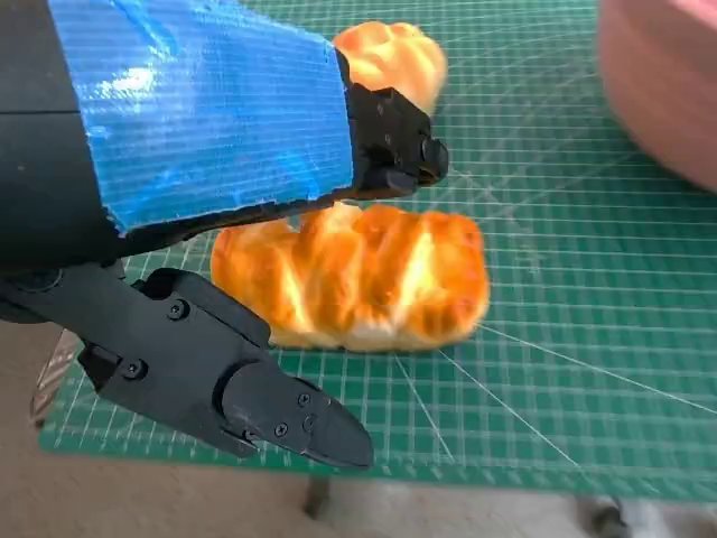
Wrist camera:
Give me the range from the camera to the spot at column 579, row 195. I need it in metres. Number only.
0.220
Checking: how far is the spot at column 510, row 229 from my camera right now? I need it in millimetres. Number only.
212
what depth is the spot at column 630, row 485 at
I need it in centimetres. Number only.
15.4
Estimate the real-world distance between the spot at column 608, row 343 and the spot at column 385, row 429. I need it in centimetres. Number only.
9.9
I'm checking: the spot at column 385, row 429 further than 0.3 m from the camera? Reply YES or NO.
NO
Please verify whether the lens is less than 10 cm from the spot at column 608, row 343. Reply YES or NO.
NO
